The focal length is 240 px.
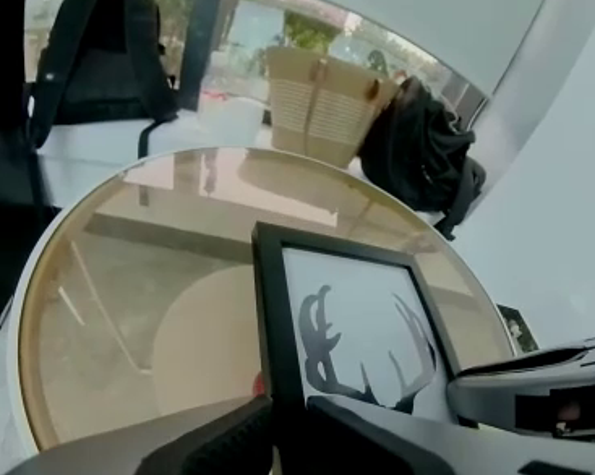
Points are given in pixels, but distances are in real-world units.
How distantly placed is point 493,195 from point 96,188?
3.010 feet

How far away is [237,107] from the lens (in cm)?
55.0

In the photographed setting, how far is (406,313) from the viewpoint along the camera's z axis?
15.7cm

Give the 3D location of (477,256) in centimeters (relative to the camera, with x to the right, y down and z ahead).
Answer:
(67.0, 5.2, 80.2)

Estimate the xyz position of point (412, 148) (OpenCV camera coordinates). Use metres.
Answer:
(0.262, -0.210, 0.534)

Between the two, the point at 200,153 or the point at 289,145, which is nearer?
the point at 200,153

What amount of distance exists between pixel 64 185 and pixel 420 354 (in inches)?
34.20

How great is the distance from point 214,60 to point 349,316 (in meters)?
0.628

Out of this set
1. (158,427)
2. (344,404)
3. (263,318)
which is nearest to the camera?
(158,427)

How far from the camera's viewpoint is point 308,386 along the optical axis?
0.357 feet

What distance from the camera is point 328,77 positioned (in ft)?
1.699

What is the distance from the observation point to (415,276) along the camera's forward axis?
0.605 feet

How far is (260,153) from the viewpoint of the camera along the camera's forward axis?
433 millimetres

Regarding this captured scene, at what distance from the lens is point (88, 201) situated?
0.209m

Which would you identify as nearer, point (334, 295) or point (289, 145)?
point (334, 295)

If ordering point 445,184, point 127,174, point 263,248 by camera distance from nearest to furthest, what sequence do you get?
point 263,248
point 127,174
point 445,184

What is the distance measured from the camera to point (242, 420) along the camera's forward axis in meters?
0.073

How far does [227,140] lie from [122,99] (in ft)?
0.870

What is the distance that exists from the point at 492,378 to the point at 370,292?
97 millimetres

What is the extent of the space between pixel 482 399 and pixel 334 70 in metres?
0.623

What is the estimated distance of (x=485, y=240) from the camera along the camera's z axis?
0.755 meters

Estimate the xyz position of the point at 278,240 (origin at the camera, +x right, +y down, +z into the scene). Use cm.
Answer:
(-1.2, 0.2, 14.8)

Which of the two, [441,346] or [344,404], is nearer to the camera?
[344,404]
